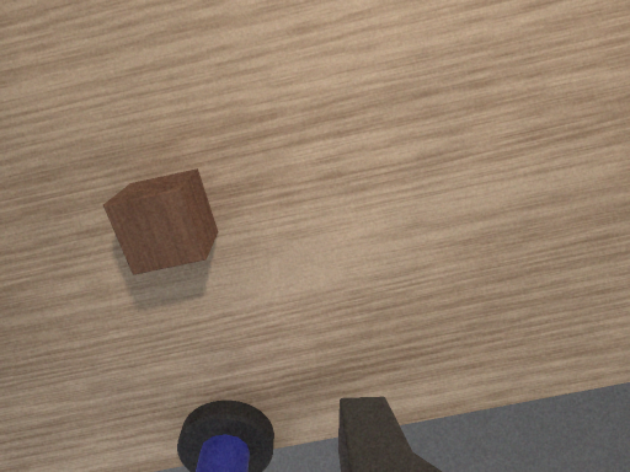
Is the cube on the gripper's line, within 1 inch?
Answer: Nope
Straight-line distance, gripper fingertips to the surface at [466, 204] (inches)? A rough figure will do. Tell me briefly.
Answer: About 12 inches straight-line.
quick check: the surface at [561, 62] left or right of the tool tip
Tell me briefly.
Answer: Pretty sure it's right.
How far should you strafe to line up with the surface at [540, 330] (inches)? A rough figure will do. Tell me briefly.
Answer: Roughly 10 inches to the right.
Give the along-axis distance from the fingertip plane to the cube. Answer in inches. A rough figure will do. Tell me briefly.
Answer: About 8 inches along the axis.
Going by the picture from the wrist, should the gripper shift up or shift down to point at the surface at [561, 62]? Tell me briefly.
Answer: Up, toward the surface at [561, 62].
